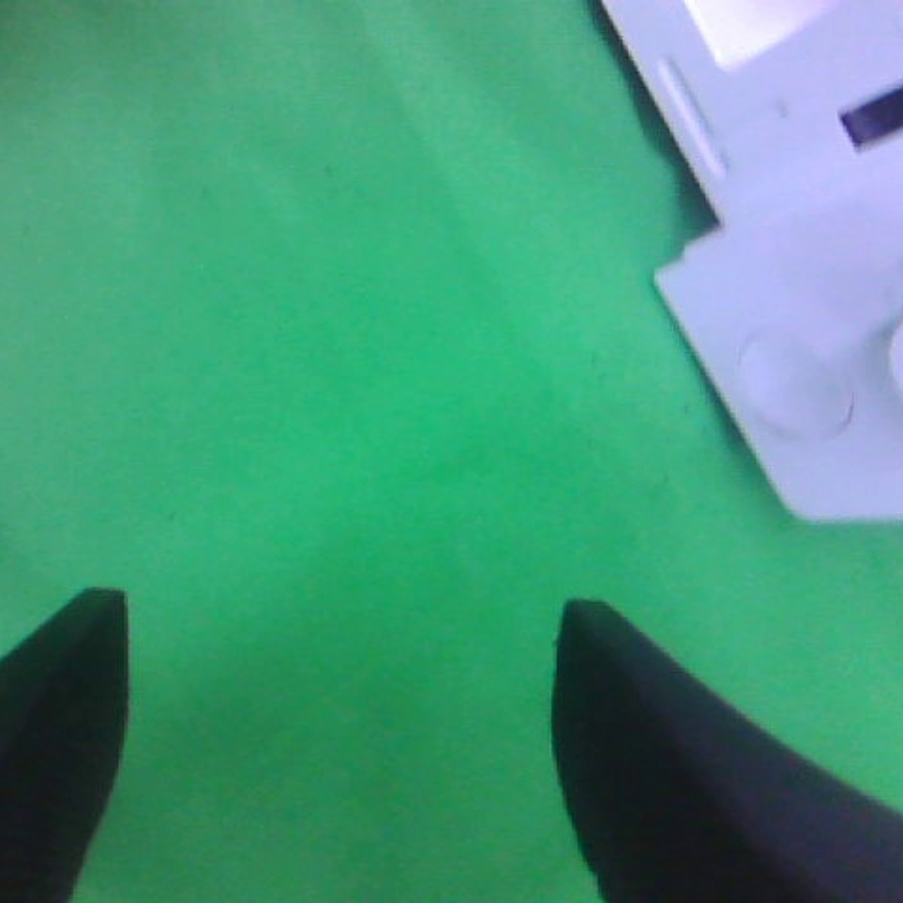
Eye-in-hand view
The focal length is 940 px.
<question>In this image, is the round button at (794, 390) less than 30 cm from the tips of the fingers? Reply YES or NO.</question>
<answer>YES</answer>
